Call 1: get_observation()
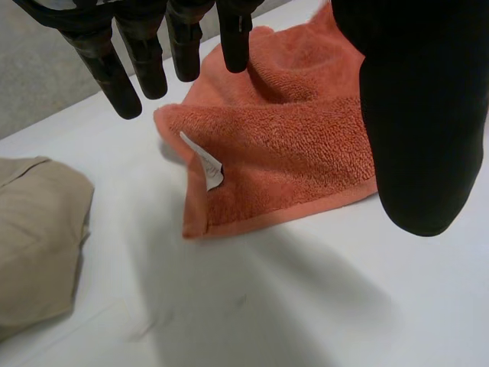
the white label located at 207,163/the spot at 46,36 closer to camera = The white label located at 207,163.
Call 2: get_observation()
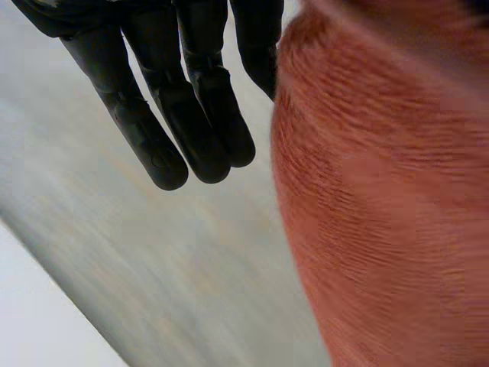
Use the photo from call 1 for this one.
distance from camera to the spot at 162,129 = 26.6 cm.
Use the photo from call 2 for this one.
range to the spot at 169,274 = 50.9 cm.
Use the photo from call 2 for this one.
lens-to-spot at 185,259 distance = 51.0 cm.
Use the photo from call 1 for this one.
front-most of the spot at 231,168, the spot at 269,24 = The spot at 231,168.
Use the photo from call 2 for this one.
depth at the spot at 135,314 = 50.4 cm.
